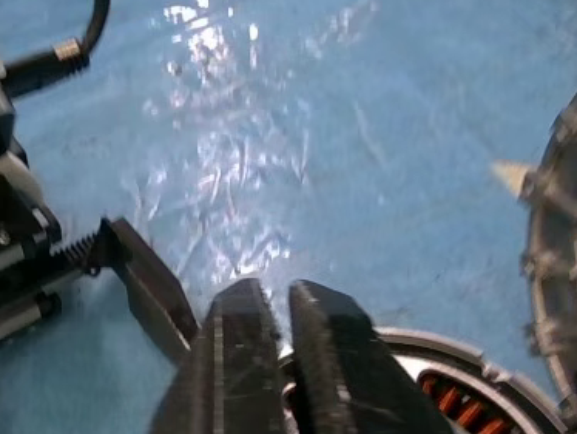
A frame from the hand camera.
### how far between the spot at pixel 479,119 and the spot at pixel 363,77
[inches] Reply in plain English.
My estimate is 2.7 inches.

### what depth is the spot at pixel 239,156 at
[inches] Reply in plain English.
About 11.4 inches from the camera.

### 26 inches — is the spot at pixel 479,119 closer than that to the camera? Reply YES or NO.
YES.

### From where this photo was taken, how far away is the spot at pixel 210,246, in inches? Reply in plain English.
The depth is 9.8 inches.

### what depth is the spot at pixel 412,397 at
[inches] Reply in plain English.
Roughly 2.8 inches from the viewpoint.

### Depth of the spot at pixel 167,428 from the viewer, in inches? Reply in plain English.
2.7 inches.

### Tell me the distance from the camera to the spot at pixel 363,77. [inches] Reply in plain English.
12.6 inches from the camera.

